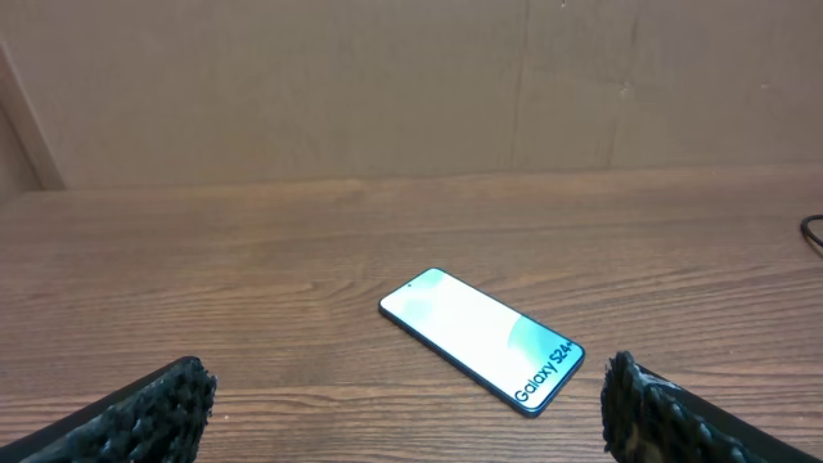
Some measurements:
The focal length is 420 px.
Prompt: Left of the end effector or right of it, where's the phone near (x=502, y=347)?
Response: right

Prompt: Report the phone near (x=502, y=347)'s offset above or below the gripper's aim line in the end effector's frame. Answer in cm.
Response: down 14.2 cm

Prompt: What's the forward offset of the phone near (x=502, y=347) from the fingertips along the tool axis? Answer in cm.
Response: 17.1 cm

